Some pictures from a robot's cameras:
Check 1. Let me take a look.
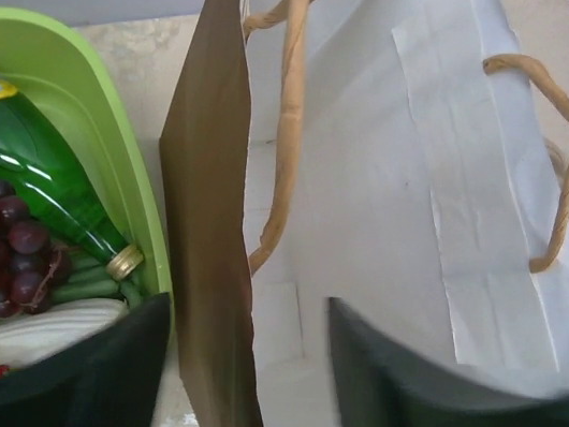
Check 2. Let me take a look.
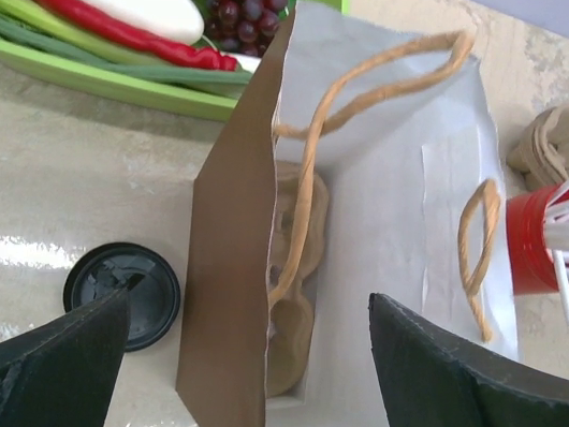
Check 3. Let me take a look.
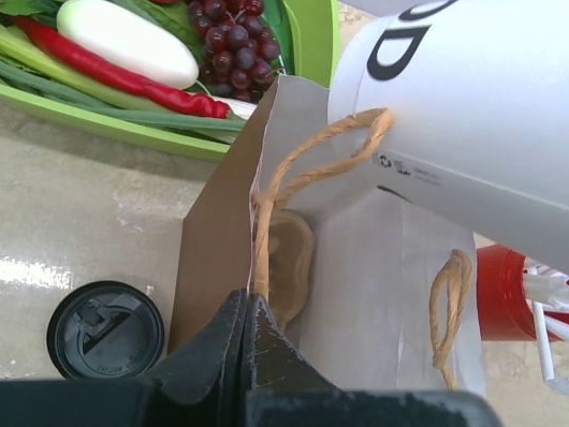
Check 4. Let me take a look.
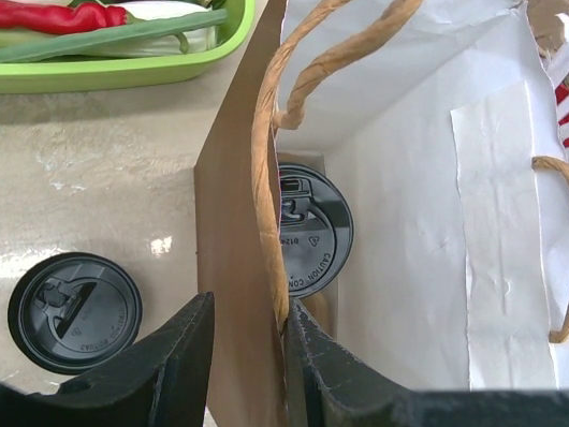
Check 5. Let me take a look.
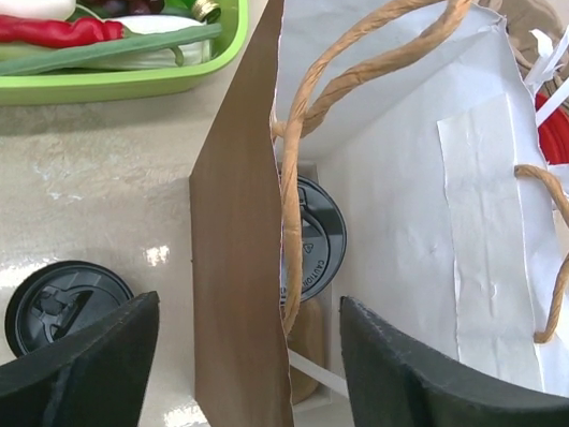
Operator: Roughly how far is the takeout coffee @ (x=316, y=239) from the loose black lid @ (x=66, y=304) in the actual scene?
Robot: 20.7 centimeters.
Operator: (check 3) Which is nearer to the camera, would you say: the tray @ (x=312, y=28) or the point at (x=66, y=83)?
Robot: The point at (x=66, y=83).
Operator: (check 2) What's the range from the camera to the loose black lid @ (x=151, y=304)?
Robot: 36.6 centimeters.
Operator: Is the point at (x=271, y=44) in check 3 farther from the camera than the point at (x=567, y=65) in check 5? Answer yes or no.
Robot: No.
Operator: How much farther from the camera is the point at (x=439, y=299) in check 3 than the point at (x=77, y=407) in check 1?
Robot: 15.2 centimeters.
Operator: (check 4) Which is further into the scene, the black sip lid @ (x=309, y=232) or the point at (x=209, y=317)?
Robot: The black sip lid @ (x=309, y=232).
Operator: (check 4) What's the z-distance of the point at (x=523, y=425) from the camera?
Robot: 3.2 centimeters.
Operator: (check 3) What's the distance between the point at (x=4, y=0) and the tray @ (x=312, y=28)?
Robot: 32.1 centimeters.
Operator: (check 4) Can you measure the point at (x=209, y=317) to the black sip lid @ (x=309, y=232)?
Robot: 18.5 centimeters.
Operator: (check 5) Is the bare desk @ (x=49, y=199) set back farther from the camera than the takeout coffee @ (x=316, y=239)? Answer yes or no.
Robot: Yes.
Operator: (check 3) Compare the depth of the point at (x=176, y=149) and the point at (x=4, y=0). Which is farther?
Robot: The point at (x=176, y=149).
